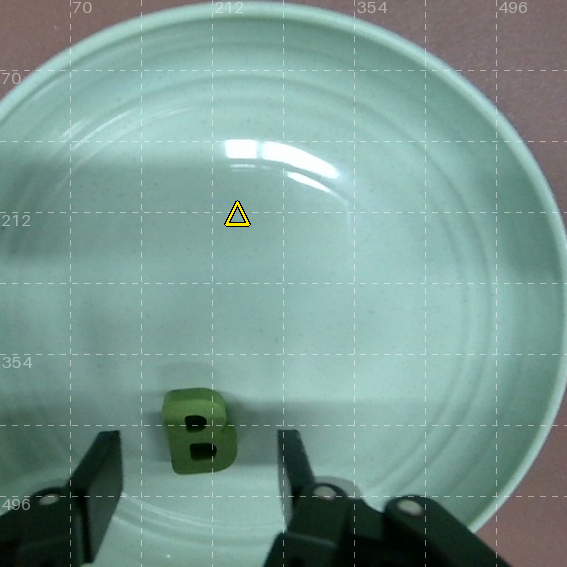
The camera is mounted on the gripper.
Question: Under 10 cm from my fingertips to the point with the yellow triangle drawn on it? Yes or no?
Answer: Yes

